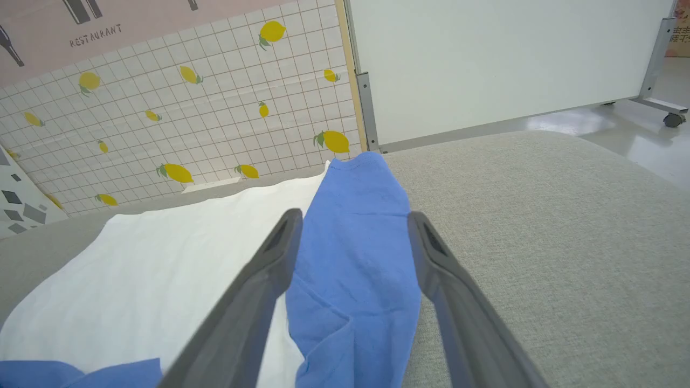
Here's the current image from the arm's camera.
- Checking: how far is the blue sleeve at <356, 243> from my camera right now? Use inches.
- 9.3 inches
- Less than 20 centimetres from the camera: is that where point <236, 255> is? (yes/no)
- No
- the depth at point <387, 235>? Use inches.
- 9.4 inches
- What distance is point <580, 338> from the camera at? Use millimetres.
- 157 millimetres
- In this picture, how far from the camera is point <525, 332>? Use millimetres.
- 166 millimetres
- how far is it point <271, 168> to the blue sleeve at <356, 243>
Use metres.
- 0.783 metres
